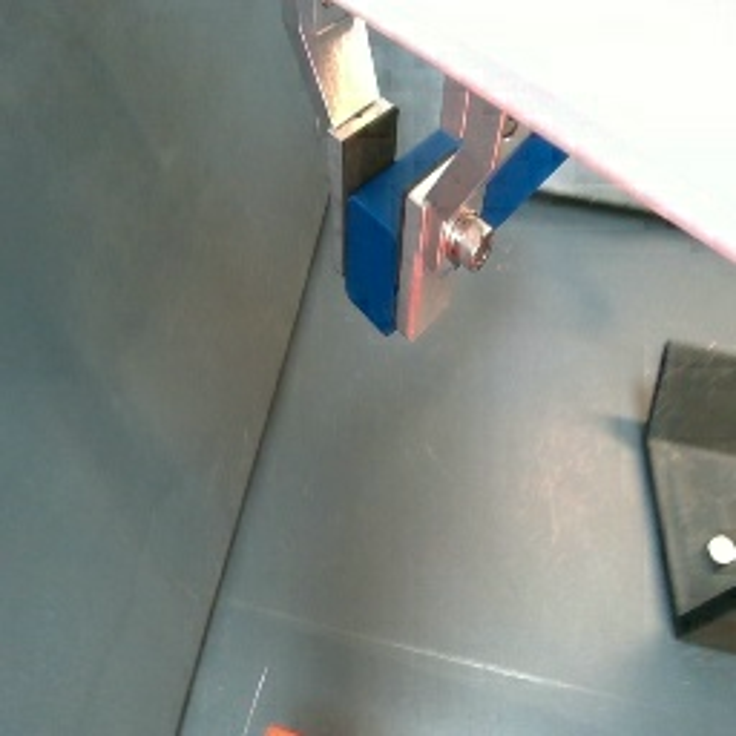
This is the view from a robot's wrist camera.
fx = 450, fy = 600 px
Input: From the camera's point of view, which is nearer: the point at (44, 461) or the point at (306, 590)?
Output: the point at (44, 461)
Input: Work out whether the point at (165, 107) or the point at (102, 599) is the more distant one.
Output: the point at (165, 107)
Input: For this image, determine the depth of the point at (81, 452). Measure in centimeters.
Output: 17 centimeters
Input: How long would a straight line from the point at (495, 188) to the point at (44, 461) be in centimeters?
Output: 18 centimeters
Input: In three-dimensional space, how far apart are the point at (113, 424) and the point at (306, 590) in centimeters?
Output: 10 centimeters
